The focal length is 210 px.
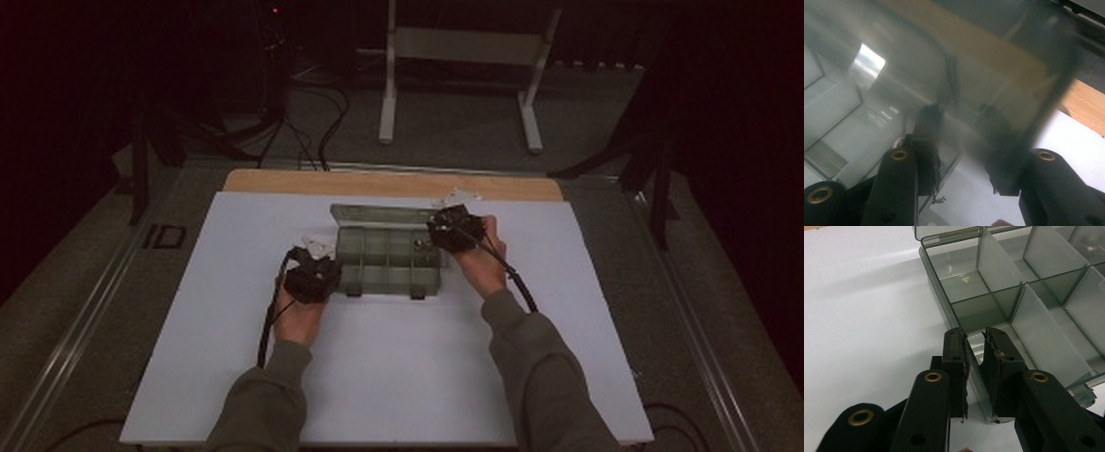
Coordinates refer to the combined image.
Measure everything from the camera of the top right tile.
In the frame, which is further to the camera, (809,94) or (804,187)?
(809,94)

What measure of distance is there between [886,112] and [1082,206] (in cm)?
16.0

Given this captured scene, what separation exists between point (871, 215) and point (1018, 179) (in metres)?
0.052

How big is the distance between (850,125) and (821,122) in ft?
0.076

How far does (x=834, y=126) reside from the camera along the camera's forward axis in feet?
0.538

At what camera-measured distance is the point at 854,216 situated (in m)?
0.056

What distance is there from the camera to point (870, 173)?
0.476 feet

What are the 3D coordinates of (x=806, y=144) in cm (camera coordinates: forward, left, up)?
(14.5, 11.1, -2.4)

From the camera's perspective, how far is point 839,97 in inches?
5.95

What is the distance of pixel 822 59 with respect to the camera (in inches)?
7.06

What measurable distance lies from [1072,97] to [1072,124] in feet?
0.222

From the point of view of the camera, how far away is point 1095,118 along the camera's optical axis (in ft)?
0.884

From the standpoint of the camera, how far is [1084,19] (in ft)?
5.484

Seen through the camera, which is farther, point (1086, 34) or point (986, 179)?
point (1086, 34)

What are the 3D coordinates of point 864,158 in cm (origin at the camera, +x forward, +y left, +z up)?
(15.4, 7.0, -3.6)

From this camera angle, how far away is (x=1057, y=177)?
0.062 metres

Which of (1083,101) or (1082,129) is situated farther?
(1083,101)
